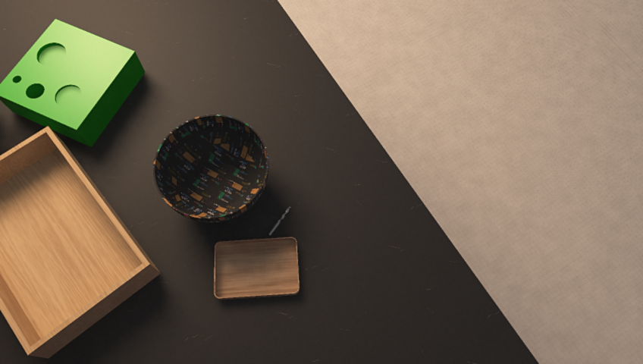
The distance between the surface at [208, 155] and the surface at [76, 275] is 0.300m.
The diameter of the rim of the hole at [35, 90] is 0.033m.
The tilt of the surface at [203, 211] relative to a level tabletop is 43°.
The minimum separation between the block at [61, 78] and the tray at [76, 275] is 0.014m.
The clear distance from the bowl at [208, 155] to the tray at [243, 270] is 0.037m.
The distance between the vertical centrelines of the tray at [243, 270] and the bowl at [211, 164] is 0.171m.
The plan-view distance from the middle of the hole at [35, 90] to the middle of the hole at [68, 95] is 0.062m.
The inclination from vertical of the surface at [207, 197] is 90°.
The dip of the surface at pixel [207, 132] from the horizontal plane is 68°.
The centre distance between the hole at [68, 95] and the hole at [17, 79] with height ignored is 0.105m.
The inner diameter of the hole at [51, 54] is 0.054m.
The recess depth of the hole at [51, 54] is 0.009m.
